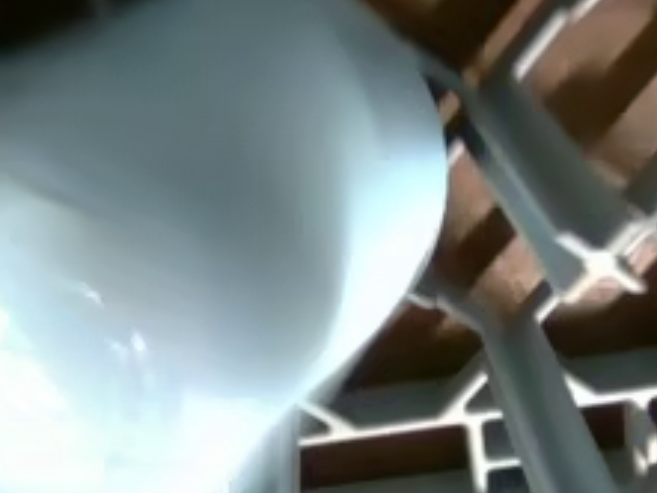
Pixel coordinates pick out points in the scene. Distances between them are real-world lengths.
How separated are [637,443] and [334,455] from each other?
0.228 ft

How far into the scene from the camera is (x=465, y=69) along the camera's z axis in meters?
0.206

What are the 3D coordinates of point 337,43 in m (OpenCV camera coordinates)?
(0.001, -0.031, 0.154)

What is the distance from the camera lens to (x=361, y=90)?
0.152 m

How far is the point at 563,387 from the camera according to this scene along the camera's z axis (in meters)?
0.195

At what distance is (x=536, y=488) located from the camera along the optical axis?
0.169m

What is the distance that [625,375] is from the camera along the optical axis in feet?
0.738

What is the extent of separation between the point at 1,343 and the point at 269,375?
3.2 cm

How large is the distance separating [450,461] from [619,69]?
0.325ft

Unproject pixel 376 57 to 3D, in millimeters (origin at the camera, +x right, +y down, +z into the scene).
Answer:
(7, -31, 163)

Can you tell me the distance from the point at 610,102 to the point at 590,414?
72mm

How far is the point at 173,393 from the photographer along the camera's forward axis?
0.112 metres

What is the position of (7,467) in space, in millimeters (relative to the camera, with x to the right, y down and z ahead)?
(-40, 28, 115)

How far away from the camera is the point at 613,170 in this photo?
0.216 m

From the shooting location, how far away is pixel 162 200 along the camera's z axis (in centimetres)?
11.1

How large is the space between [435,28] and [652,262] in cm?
7.2

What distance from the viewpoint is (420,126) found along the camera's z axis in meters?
0.167

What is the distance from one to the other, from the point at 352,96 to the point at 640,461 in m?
0.129
